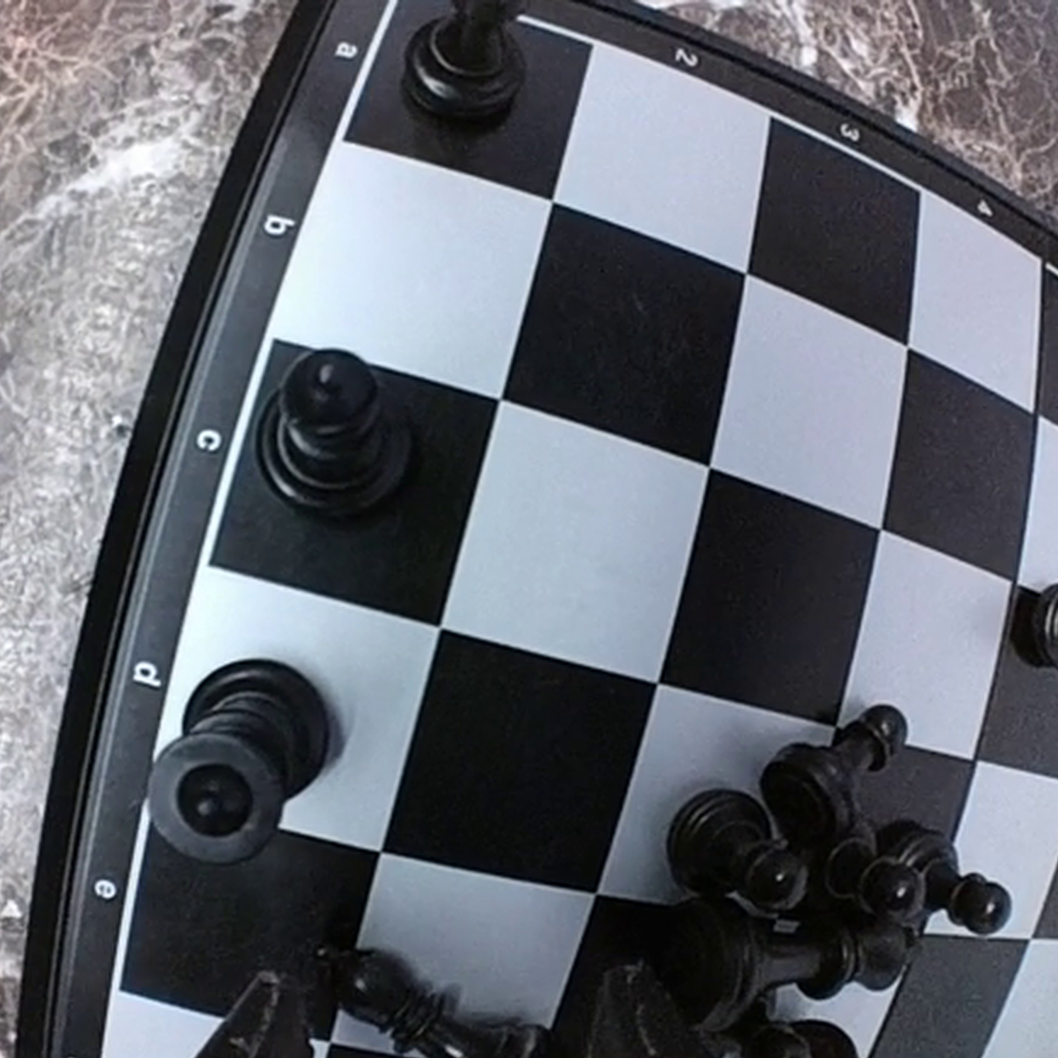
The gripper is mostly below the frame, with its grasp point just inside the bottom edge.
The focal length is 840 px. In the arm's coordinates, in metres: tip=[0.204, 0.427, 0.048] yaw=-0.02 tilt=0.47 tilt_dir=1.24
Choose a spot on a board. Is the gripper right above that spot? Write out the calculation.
Board: at (772, 402)
Going straight down, the gripper lands at: (435, 954)
Offset right in the image ≈ 0.050 m
Offset up in the image ≈ 0.079 m
Image right, in the arm's axes = (cos(yaw), sin(yaw)) = (cos(-0.02), sin(-0.02)) = (1.000, -0.020)
Image up, in the arm's axes = (-sin(yaw), cos(yaw)) = (0.020, 1.000)
Move = offset right × image right + offset up × image up = 0.050 × (1.000, -0.020) + 0.079 × (0.020, 1.000) = (0.052, 0.078) m
New position = tip + move = (0.204, 0.427) + (0.052, 0.078) = (0.256, 0.505) m
Distance to move = √(0.052² + 0.078²) = 0.094 m
Lined up (within 0.02 m)? 0.094 ≥ 0.02, so no
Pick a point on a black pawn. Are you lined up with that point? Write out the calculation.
Black pawn: at (329, 480)
Going straight down, the gripper lands at: (435, 954)
Offset right in the image ≈ -0.013 m
Offset up in the image ≈ 0.064 m
Image right, in the arm's axes = (cos(yaw), sin(yaw)) = (cos(-0.02), sin(-0.02)) = (1.000, -0.020)
Image up, in the arm's axes = (-sin(yaw), cos(yaw)) = (0.020, 1.000)
Move = offset right × image right + offset up × image up = -0.013 × (1.000, -0.020) + 0.064 × (0.020, 1.000) = (-0.012, 0.064) m
New position = tip + move = (0.204, 0.427) + (-0.012, 0.064) = (0.192, 0.491) m
Distance to move = √((-0.012)² + 0.064²) = 0.065 m
Lined up (within 0.02 m)? 0.065 ≥ 0.02, so no
